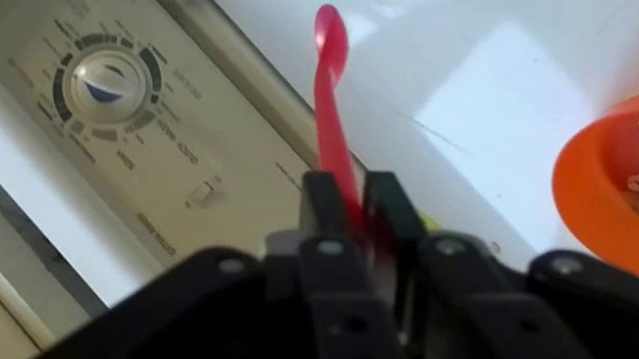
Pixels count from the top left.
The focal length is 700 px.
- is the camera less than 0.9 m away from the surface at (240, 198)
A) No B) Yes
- B)
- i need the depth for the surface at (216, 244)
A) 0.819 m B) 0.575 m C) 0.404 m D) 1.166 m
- B)
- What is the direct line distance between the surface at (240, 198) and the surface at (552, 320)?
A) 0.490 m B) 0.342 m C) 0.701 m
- A)
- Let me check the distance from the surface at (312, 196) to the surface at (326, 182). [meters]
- 0.006 m.
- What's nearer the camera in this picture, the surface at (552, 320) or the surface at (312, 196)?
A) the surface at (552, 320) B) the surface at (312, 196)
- A)
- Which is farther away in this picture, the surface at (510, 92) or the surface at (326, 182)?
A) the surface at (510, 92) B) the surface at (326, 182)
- A)
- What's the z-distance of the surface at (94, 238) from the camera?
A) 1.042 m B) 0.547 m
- B)
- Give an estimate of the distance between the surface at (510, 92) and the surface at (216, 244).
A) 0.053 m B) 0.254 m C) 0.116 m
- B)
